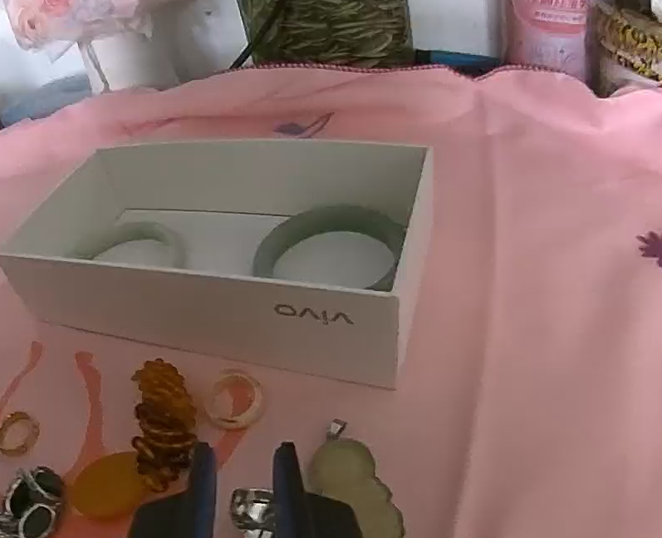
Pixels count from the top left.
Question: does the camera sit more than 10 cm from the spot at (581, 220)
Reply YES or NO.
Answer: YES

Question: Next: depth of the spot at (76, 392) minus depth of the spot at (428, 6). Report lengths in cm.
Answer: roughly -16.5 cm

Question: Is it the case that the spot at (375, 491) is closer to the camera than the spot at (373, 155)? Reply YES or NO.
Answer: YES

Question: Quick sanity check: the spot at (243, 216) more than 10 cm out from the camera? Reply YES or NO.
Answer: YES

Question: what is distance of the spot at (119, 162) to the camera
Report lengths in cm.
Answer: roughly 26.9 cm

